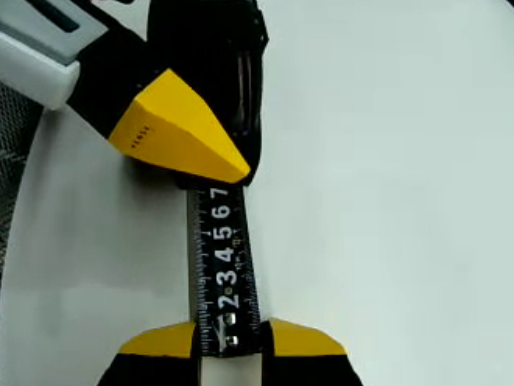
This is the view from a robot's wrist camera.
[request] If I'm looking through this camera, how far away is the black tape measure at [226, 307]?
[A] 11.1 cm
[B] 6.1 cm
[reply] [A]
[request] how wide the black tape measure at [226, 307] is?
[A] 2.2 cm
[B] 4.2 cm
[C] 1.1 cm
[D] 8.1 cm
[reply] [A]
